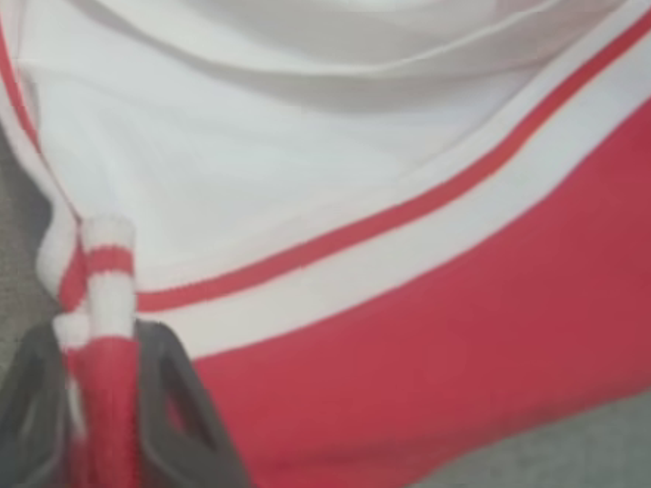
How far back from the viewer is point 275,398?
0.122m

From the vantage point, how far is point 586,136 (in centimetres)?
16.4

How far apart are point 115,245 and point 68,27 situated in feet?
0.165

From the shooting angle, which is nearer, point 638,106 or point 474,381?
point 474,381

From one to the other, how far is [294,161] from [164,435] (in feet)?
0.232

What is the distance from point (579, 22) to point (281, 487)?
0.110 metres

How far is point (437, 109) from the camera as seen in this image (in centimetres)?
15.5

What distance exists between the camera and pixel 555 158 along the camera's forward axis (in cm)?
15.9

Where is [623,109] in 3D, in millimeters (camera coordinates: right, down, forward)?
(58, -27, 168)

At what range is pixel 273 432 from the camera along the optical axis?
0.397 ft

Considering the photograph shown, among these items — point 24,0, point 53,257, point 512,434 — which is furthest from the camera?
point 512,434

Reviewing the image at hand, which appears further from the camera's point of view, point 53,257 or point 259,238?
point 259,238

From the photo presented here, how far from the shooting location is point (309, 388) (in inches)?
4.95

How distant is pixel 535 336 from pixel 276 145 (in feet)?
0.194

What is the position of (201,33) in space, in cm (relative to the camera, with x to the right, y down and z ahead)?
(-2.3, -3.9, 13.6)

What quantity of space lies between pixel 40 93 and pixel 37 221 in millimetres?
23

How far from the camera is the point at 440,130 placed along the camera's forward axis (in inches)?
6.08

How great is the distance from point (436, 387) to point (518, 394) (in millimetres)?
18

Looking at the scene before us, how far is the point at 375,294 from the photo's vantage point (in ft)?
0.447

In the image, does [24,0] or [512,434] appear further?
[512,434]

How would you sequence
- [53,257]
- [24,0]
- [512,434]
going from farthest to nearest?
[512,434]
[24,0]
[53,257]

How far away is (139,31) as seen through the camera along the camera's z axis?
0.131 m

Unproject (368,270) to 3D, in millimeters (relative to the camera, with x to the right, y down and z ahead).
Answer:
(7, 5, 137)
